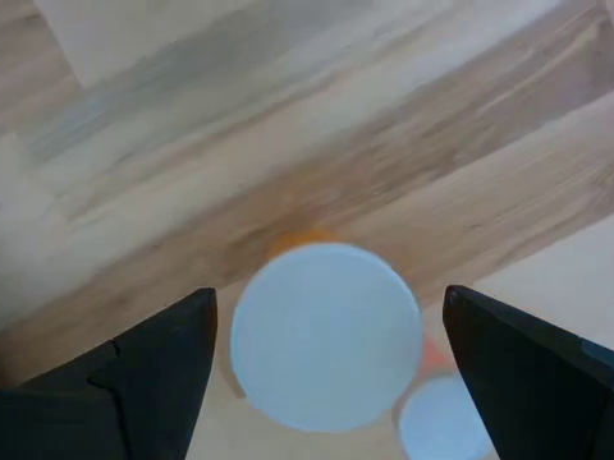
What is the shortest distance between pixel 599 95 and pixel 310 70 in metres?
0.11

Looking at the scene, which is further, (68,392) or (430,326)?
(430,326)

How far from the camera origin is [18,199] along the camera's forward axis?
0.488 feet

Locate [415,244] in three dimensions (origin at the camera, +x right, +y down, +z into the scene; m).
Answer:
(0.041, 0.006, 0.161)

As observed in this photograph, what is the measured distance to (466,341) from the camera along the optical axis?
3.78 inches

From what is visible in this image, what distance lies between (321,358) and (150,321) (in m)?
0.04

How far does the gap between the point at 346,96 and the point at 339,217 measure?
0.04m

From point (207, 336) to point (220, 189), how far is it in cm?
7.2

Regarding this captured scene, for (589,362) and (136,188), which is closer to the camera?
(589,362)

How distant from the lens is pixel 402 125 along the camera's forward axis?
15.5 centimetres

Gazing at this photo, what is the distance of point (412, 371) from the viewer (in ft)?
0.31

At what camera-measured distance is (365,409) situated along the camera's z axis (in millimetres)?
95

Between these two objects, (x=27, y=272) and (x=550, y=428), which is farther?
(x=27, y=272)

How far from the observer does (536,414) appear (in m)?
0.07

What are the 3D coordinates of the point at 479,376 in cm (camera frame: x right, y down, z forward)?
(3.7, 3.2, 9.1)

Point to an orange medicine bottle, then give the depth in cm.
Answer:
(325,335), 9.4 cm

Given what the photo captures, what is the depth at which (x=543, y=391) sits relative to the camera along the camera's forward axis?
0.234 feet

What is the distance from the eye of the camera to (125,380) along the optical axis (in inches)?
2.37
